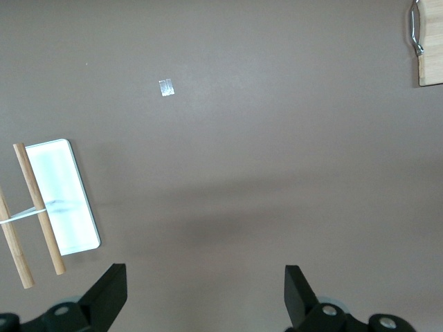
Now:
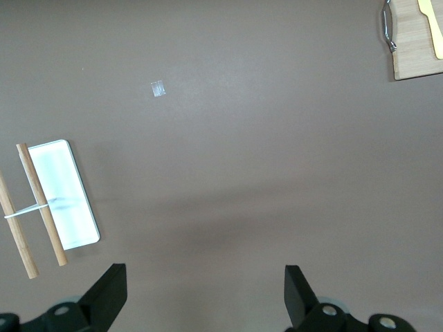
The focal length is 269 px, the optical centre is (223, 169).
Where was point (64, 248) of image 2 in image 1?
[62, 254]
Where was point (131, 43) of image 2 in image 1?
[139, 38]
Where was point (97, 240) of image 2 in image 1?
[97, 245]
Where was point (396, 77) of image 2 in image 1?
[421, 83]
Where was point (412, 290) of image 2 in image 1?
[427, 308]
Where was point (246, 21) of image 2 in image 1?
[263, 18]
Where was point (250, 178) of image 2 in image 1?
[261, 186]
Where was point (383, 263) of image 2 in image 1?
[398, 278]
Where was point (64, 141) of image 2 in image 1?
[65, 140]
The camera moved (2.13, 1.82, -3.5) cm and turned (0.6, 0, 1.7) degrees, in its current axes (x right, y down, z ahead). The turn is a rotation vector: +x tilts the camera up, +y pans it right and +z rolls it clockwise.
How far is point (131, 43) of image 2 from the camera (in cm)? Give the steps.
Match in image 1: (139, 38)
Lens distortion: small
Corrected for the turn = (139, 38) rotated by (-0.6, 0, -1.7) degrees = (136, 44)
Shift in x = 136 - 131 = 5 px, too small to triangulate
Depth by eye ~ 56.0 cm
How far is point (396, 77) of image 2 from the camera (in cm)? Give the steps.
Match in image 1: (421, 83)
Lens distortion: small
Corrected for the turn = (421, 83) rotated by (-0.6, 0, -1.7) degrees = (418, 80)
Shift in x = 418 - 396 = 22 px
Pixels from centre = 418 - 223 = 195 px
Depth = (focal length * move right - pixels from centre * move ahead) / shift = (269 * 2.13 - 195 * (-3.5)) / 22 = (572.97 - (-682.5)) / 22 = 1255.47 / 22 = 57.1 cm
